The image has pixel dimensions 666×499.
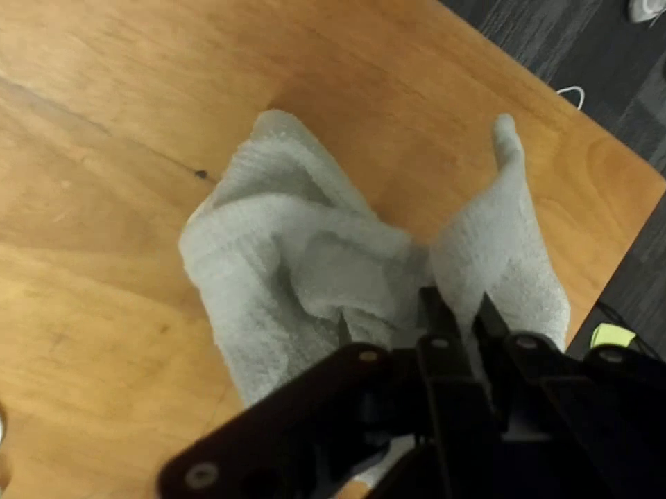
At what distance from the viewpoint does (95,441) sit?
306 millimetres

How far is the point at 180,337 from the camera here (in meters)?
0.301

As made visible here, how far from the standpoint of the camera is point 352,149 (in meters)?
0.293

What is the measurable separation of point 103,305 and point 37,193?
6.6 cm

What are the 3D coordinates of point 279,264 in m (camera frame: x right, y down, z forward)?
(-0.019, 0.005, 0.178)

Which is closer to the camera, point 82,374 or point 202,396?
point 82,374

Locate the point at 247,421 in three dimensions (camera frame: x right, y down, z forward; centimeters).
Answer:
(-1.6, 3.3, 9.9)

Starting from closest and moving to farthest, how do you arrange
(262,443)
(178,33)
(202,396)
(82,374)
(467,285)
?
1. (262,443)
2. (467,285)
3. (178,33)
4. (82,374)
5. (202,396)

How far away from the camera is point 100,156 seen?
26.2cm

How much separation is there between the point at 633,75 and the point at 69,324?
1.436 metres

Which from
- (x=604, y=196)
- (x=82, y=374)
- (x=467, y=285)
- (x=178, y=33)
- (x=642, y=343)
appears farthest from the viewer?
(x=642, y=343)

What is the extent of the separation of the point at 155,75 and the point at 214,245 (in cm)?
12.5

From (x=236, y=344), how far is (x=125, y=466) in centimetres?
19.7

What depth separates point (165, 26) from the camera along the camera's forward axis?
0.252 m

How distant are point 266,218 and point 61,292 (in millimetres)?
160

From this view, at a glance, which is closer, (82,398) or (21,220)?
(21,220)

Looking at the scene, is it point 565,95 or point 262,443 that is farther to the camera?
point 565,95

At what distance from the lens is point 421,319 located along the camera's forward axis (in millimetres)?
155

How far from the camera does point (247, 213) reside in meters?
0.177

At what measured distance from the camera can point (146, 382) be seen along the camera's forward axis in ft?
0.997

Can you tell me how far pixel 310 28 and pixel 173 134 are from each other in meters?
0.090

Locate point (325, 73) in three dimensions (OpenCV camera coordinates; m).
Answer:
(-0.004, -0.096, 0.277)

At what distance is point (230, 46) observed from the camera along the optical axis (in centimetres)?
26.2
